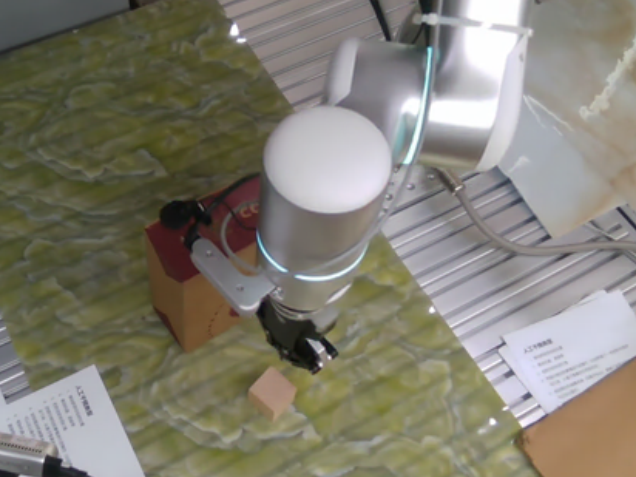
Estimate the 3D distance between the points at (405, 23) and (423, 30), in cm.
5.2
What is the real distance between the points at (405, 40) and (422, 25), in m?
0.043
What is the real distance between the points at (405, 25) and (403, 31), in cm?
0.9
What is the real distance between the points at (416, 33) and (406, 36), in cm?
2.1
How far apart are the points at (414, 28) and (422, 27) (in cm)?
1.7
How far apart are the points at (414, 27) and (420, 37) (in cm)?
1.9
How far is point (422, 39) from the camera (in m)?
0.993
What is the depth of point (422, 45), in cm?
99.8
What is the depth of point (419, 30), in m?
0.990
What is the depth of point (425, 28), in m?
0.980
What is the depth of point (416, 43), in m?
1.005
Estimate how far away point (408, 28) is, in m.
1.014
